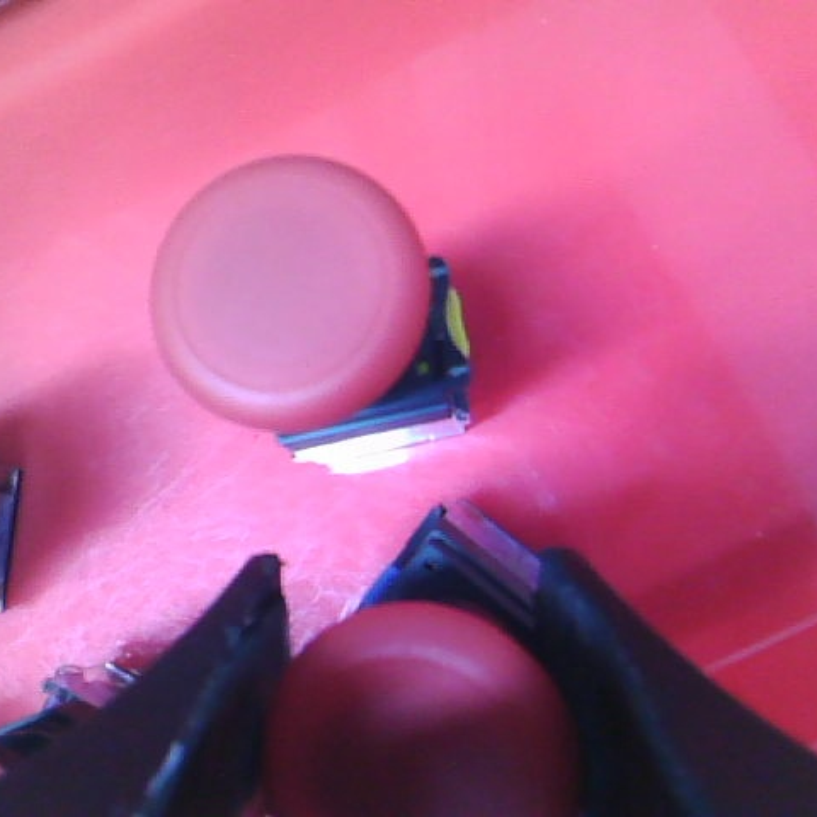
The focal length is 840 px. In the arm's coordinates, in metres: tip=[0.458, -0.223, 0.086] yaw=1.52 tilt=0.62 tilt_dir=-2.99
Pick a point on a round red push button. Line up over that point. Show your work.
Round red push button: at (424, 717)
Spot straight below the gripper: (431, 618)
Error right in the image ≈ 0.002 m
Error up in the image ≈ -0.009 m
Image right, in the arm's axes = (cos(yaw), sin(yaw)) = (cos(1.52), sin(1.52)) = (0.051, 0.999)
Image up, in the arm's axes = (-sin(yaw), cos(yaw)) = (-0.999, 0.051)
Move = error right × image right + error up × image up = 0.002 × (0.051, 0.999) + (-0.009) × (-0.999, 0.051) = (0.009, 0.002) m
New position = tip + move = (0.458, -0.223) + (0.009, 0.002) = (0.467, -0.221) m
Distance to move = √(0.009² + 0.002²) = 0.009 m
Lined up already (within 0.02 m)? 0.009 < 0.02, so yes
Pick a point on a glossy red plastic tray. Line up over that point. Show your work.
Glossy red plastic tray: at (688, 223)
Spot straight below the gripper: (431, 618)
Error right in the image ≈ 0.051 m
Error up in the image ≈ 0.083 m
Image right, in the arm's axes = (cos(yaw), sin(yaw)) = (cos(1.52), sin(1.52)) = (0.051, 0.999)
Image up, in the arm's axes = (-sin(yaw), cos(yaw)) = (-0.999, 0.051)
Move = error right × image right + error up × image up = 0.051 × (0.051, 0.999) + 0.083 × (-0.999, 0.051) = (-0.080, 0.055) m
New position = tip + move = (0.458, -0.223) + (-0.080, 0.055) = (0.378, -0.168) m
Distance to move = √((-0.080)² + 0.055²) = 0.097 m
Lined up already (within 0.02 m)? 0.097 ≥ 0.02, so no
